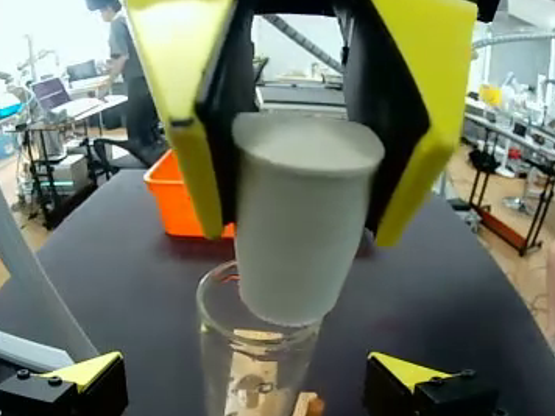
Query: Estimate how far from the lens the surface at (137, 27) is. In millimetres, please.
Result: 68 mm.
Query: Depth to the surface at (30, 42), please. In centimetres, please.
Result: 199.9 cm.
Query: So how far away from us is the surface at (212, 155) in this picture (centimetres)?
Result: 6.9 cm.
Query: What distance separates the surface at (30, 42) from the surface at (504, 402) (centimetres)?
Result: 334.7 cm.
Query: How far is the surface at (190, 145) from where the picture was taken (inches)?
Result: 2.7 in.
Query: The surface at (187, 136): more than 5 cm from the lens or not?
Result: Yes.
